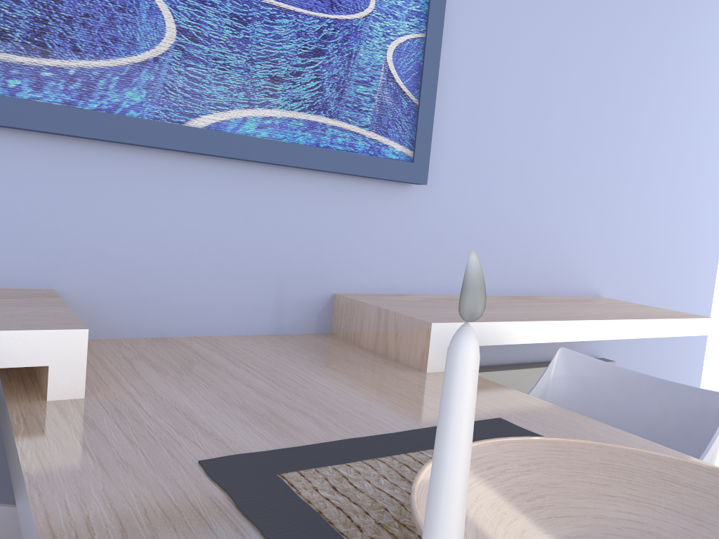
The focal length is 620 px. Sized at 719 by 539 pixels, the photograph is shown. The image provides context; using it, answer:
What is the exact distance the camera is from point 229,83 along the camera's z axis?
1.55m

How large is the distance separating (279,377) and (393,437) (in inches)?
15.3

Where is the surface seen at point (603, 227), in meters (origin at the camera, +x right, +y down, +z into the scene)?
(0.99, -0.17, 2.53)

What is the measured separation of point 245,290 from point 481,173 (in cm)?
93

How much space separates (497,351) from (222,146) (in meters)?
1.27

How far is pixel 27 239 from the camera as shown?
4.63ft

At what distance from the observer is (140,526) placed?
2.23 feet

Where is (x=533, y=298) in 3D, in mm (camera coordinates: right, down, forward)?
(636, 106, 2269)

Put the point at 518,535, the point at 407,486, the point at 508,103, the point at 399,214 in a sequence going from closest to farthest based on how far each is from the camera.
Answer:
the point at 518,535 → the point at 407,486 → the point at 399,214 → the point at 508,103

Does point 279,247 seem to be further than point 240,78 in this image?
Yes

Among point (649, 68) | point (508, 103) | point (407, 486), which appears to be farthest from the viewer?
point (649, 68)

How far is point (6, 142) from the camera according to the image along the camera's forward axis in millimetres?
1366

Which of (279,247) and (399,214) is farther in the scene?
(399,214)

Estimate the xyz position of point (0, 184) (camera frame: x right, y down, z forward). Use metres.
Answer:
(-0.79, -0.19, 1.37)

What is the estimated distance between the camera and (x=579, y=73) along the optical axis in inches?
92.2

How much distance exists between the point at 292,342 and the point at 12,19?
98 cm

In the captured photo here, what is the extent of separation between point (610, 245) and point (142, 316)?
6.19 ft

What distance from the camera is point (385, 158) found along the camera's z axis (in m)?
1.83

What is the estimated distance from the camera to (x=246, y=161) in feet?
5.48

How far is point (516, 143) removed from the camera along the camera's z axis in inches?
86.9

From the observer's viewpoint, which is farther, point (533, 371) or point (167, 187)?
point (533, 371)

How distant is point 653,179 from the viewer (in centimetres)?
268

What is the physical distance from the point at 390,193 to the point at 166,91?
2.45ft
